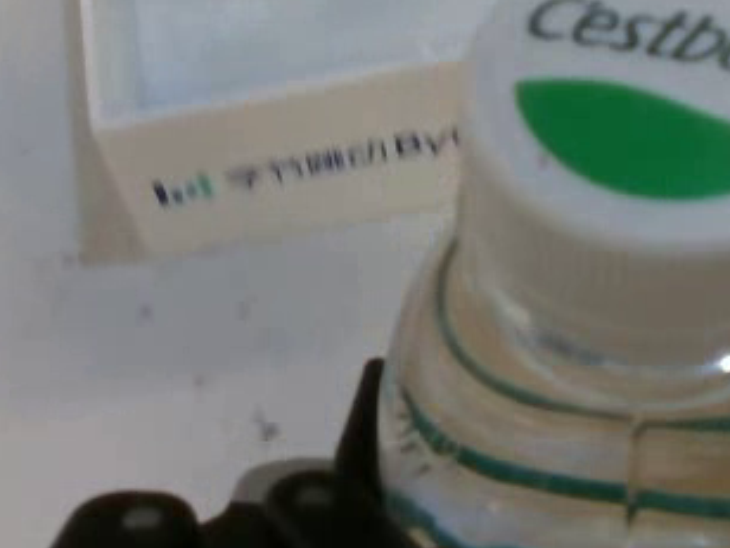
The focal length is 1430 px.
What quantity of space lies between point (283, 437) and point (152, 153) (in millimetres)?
97

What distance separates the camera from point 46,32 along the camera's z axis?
1.759 feet

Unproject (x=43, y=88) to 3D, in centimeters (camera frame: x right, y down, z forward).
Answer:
(-11.8, -6.8, 52.2)

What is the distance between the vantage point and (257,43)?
517 millimetres

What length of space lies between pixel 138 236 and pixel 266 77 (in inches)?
2.95

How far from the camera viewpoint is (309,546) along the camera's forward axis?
12.7 centimetres

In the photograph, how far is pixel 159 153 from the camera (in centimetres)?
42.5

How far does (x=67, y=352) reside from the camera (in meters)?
0.47

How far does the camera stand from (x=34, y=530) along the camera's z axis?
0.44 m

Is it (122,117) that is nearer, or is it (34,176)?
(122,117)

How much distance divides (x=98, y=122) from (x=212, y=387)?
9.6 cm

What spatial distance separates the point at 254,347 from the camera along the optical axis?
46.2cm

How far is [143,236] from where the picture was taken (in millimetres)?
467

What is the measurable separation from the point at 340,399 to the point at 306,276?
4.5cm

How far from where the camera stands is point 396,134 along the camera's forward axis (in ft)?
1.42

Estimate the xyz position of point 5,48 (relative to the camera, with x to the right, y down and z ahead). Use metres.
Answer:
(-0.135, -0.085, 0.534)

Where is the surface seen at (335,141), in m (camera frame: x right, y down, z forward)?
(-0.009, -0.040, 0.433)
